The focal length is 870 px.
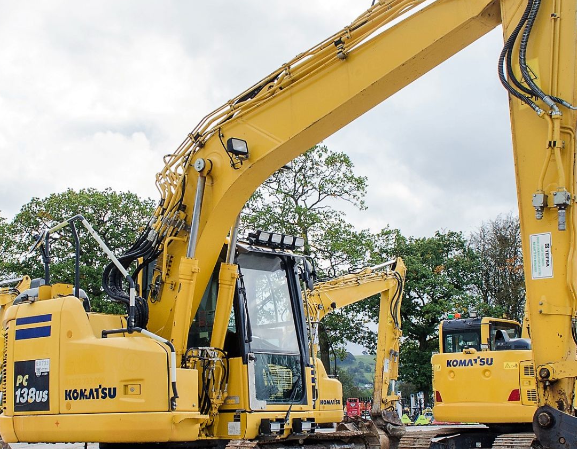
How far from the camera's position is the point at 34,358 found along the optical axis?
9.33m

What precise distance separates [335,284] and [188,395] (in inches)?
452

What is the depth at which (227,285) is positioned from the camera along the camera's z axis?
9144 millimetres

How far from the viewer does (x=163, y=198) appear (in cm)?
971

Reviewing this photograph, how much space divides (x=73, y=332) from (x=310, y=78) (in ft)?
11.5

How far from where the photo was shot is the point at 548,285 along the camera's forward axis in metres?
6.53

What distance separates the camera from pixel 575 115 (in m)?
6.66

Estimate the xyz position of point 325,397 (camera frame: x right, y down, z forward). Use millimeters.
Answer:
(486, 2302, 11478)

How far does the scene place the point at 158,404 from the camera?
324 inches

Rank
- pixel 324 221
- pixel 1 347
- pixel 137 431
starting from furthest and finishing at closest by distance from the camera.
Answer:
1. pixel 324 221
2. pixel 1 347
3. pixel 137 431

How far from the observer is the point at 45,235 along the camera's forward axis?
9.49 metres

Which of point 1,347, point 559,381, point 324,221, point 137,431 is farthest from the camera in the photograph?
point 324,221

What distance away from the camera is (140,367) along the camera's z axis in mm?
8357

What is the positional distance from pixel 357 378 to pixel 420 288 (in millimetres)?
15705

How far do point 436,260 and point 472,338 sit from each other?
92.7ft

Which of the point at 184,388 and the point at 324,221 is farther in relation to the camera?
the point at 324,221

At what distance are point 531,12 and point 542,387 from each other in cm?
297

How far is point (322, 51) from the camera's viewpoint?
8547 mm

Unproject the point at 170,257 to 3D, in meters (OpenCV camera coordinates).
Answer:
(-1.25, 0.36, 9.34)

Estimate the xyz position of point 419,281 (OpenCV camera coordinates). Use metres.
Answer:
(6.38, 2.81, 42.12)

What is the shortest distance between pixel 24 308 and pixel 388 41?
16.0 feet

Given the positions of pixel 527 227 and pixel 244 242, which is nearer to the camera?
pixel 527 227

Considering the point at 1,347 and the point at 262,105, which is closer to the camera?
the point at 262,105
